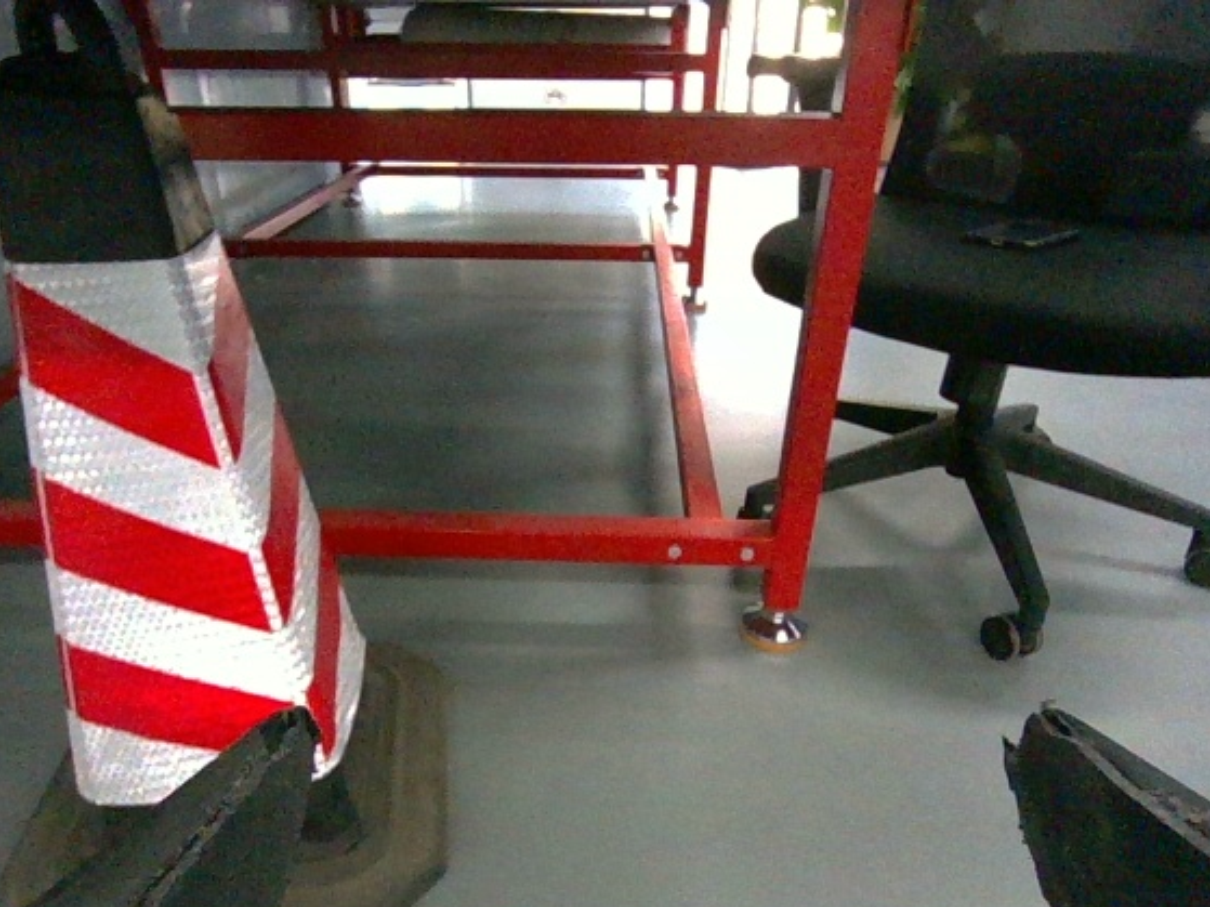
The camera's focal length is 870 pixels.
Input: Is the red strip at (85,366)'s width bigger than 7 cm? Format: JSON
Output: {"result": false}
